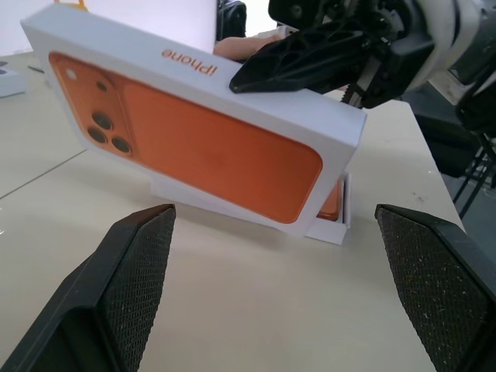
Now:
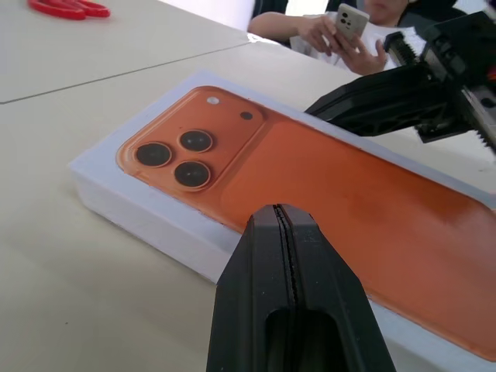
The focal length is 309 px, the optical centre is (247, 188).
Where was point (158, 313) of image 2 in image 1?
[190, 228]
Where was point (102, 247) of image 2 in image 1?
hidden
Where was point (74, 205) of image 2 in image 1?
[137, 195]
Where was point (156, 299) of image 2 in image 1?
[187, 224]
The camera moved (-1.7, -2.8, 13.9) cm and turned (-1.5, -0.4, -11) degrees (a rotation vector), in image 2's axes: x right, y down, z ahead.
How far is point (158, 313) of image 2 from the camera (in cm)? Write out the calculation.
Match in image 1: (190, 228)
Lens distortion: small
Corrected for the turn = (190, 228) rotated by (1.5, 0.4, 11) degrees = (187, 208)
Shift in y = 208 − 313 = -105 px
Pixels from centre = 208 − 188 = 20 px
Depth = (focal length × move down − pixels from centre × move ahead) ÷ shift = (309 × (-2.8) − 20 × 13.9) ÷ (-105) = (-865.2 − 278) ÷ (-105) = -1143.2 ÷ (-105) = 10.9 cm
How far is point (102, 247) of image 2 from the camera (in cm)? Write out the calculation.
Match in image 1: hidden, so can't triangulate
Depth ≈ 12.2 cm
